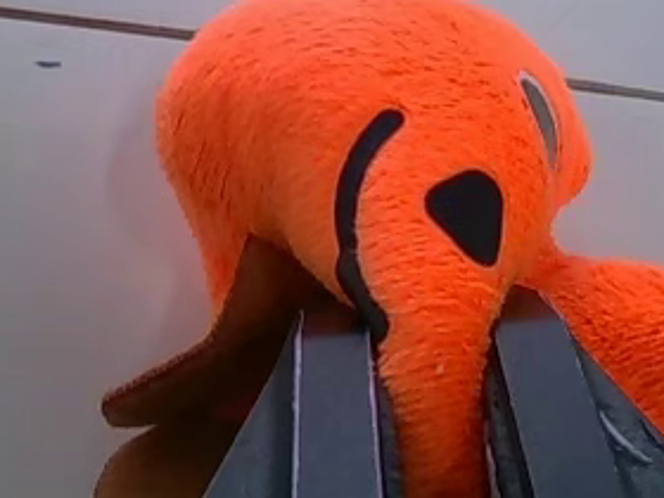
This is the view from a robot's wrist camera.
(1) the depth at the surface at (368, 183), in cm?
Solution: The camera is separated from the surface at (368, 183) by 9 centimeters.
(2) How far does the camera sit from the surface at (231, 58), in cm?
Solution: The distance between the lens and the surface at (231, 58) is 10 centimeters.
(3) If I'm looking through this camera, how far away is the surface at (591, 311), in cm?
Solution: From the lens, the surface at (591, 311) is about 10 centimeters away.
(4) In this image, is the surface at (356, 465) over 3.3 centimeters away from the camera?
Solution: yes
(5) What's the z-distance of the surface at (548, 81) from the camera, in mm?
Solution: Measured from the camera, the surface at (548, 81) is 101 millimeters away.
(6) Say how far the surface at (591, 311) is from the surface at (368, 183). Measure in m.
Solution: As the crow flies, the surface at (591, 311) to the surface at (368, 183) is 0.03 meters.
